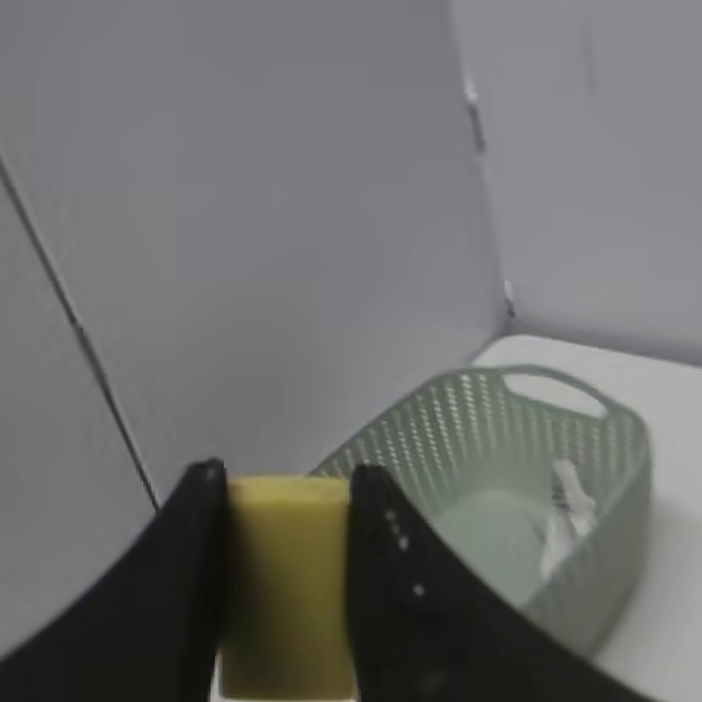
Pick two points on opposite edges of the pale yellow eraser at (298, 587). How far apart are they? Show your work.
Physical size ~ 1.6 cm
Edge pixels: (233, 587), (344, 587)
Size in pixels = 344 - 233 = 111 px
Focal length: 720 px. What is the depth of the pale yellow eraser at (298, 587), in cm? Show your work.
Distance from the camera = focal length * physical size / size in pixels = 720 * 1.6 / 111 = 10.4 cm
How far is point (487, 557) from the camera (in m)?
0.464
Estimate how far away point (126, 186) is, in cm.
42.5
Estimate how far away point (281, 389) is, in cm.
53.0
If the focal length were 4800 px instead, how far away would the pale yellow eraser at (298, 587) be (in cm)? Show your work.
Distance from the camera = focal length * physical size / size in pixels = 4800 * 1.6 / 111 = 69.2 cm
